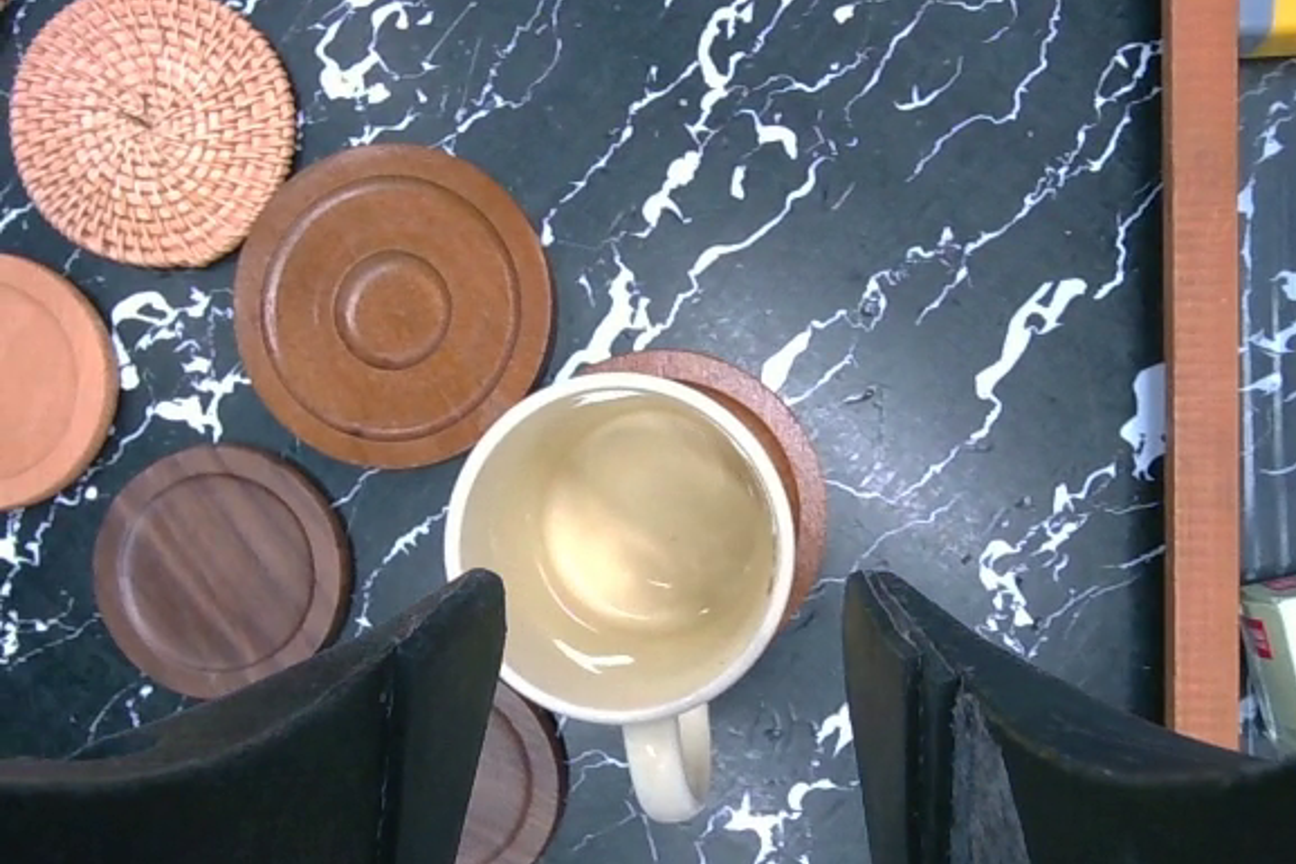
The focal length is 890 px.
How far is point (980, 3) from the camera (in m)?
0.299
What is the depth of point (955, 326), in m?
0.302
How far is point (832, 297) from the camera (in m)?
0.303
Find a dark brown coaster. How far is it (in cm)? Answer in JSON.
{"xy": [221, 555], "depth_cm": 30.4}
